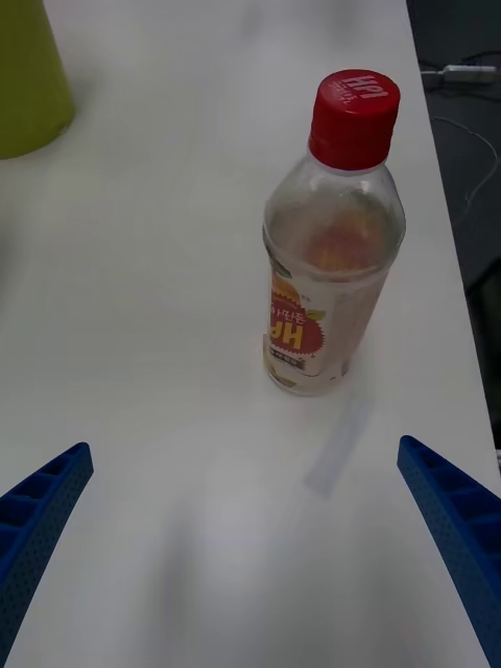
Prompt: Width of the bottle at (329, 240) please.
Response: 6.5 cm

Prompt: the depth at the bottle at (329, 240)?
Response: 17.7 cm

